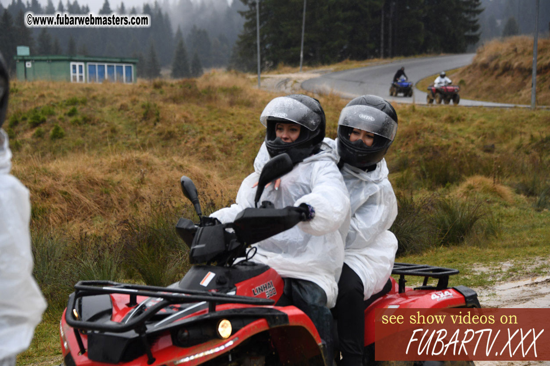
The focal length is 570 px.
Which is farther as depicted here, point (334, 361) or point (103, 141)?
point (103, 141)

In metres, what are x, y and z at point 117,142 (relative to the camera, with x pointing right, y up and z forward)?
(-5.04, 1.29, 18.11)

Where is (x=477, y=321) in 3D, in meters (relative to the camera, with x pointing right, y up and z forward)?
(1.46, -1.00, 4.07)

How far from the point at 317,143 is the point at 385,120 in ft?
1.77

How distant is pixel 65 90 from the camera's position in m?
23.4

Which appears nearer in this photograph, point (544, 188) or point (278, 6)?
point (544, 188)

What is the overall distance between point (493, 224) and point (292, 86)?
78.8 feet

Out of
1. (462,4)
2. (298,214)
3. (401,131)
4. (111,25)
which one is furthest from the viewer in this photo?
(462,4)

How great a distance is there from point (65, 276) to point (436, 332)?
4.54m

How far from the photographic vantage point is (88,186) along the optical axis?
39.9 ft

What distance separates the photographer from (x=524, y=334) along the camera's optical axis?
478 centimetres

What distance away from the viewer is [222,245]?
2793 mm

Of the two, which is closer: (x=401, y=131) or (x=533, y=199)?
(x=533, y=199)

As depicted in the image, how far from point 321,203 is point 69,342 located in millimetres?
1369

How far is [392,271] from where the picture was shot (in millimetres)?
3869

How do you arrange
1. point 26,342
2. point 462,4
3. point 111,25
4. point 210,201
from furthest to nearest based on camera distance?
1. point 462,4
2. point 111,25
3. point 210,201
4. point 26,342

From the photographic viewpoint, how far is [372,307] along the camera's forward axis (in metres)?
3.57

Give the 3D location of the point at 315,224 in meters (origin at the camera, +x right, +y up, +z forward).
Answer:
(0.20, -0.21, 2.83)

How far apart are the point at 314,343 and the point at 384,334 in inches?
32.5

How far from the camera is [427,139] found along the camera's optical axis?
16828 millimetres

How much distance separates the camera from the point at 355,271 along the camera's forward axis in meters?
3.38

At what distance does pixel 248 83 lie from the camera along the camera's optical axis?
91.4 ft

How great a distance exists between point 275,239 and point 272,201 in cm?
27
